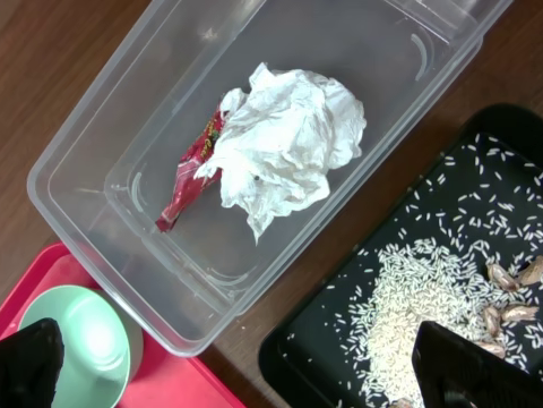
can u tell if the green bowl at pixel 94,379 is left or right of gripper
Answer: Left, judging by the image.
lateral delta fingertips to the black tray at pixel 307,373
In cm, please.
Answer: Estimate: 5.9 centimetres to the right.
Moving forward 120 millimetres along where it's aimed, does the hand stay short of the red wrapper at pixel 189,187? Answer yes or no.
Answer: Yes.
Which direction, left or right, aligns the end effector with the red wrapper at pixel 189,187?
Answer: Confirmed: left.
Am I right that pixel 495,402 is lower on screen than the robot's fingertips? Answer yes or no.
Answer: Yes.
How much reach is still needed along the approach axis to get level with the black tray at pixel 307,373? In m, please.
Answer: 0.153 metres or so.
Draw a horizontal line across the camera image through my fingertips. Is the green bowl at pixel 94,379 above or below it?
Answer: The green bowl at pixel 94,379 appears below the fingertips in the camera image.
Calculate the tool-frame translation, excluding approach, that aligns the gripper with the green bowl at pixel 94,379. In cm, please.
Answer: Aligning the claw with the green bowl at pixel 94,379 in the gripper frame takes 13.6 centimetres to the left and 22.2 centimetres down.
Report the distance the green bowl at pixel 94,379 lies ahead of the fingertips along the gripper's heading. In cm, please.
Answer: 17.1 centimetres more.
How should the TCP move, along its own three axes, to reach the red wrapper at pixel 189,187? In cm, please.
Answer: It's 4.4 centimetres to the left, 5.3 centimetres down and 23.3 centimetres forward in the gripper's frame.
